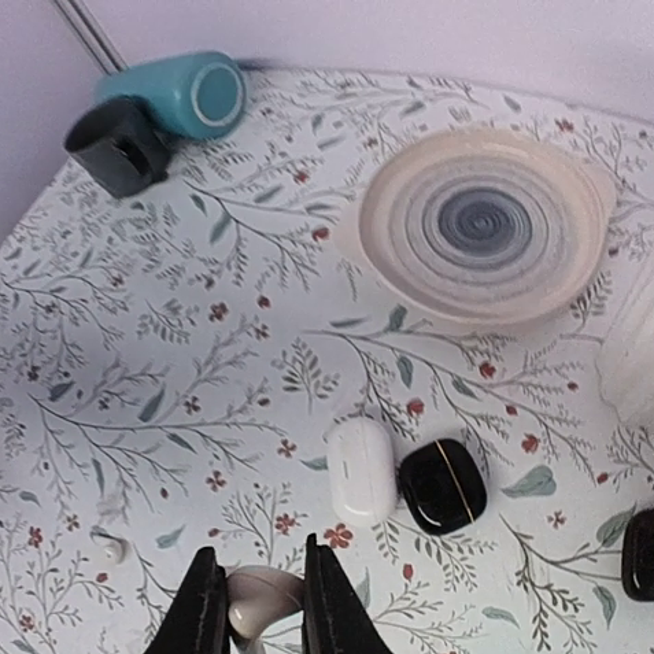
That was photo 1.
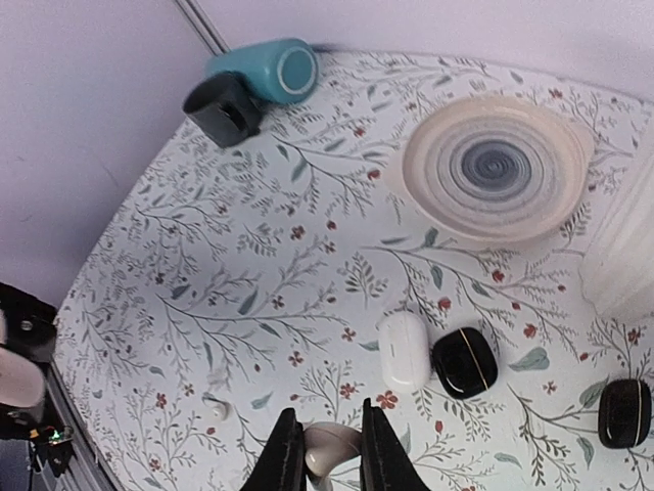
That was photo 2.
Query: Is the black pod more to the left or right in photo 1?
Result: right
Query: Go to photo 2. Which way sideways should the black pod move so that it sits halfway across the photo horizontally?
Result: left
